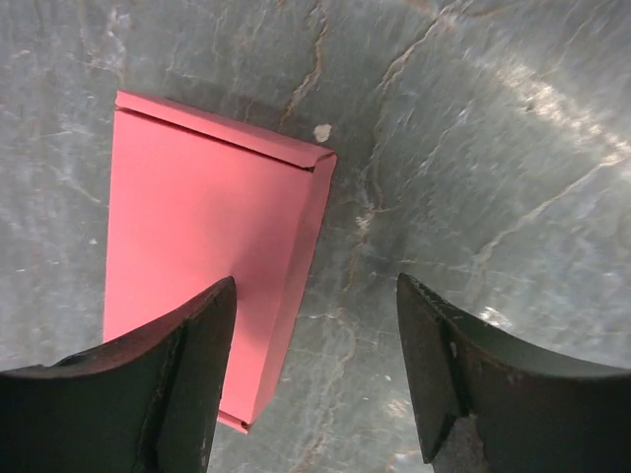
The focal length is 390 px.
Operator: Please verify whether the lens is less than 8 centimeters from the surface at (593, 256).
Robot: nope
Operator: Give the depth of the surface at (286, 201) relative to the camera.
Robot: 13.0 centimeters
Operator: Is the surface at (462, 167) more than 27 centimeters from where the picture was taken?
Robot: nope
